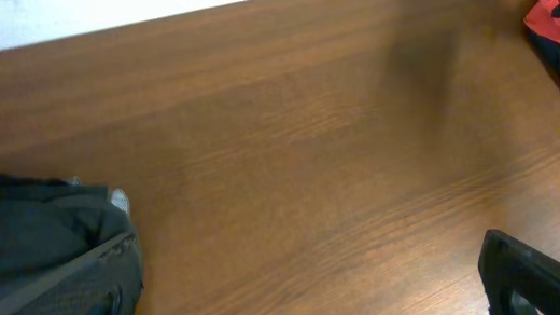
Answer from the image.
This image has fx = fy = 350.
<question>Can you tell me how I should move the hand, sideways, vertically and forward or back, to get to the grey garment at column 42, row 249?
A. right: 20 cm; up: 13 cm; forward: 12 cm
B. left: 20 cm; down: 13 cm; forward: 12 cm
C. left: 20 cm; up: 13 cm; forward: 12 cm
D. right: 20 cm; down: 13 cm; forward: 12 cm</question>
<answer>B</answer>
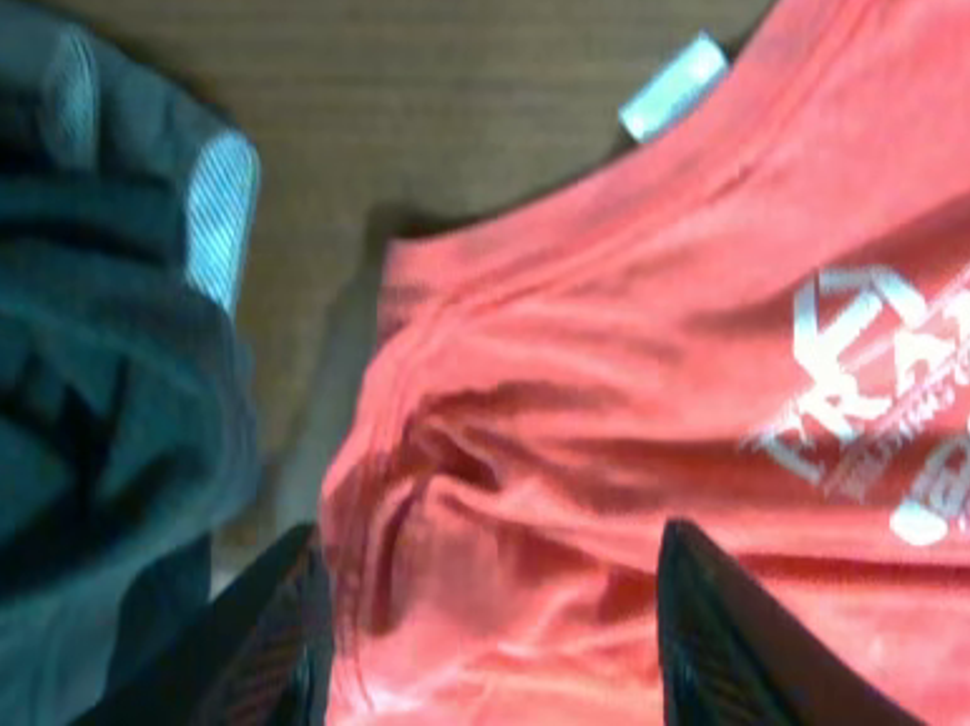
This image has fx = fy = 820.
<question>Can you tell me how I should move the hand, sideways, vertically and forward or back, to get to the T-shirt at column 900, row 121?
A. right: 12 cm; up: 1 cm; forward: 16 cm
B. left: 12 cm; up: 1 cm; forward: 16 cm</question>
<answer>A</answer>
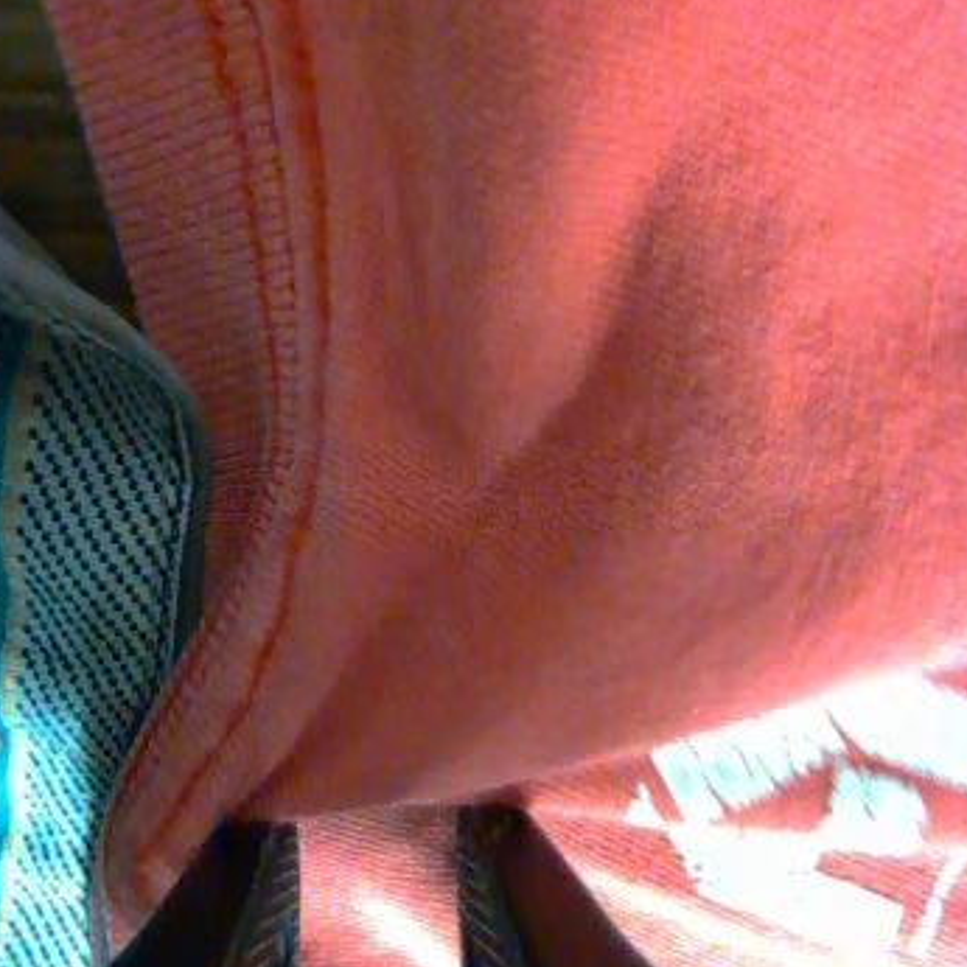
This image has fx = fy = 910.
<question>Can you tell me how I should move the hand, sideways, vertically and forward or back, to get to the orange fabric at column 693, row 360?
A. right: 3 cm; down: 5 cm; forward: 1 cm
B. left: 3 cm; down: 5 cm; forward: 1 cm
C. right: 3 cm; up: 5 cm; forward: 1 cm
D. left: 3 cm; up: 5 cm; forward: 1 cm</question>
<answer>C</answer>
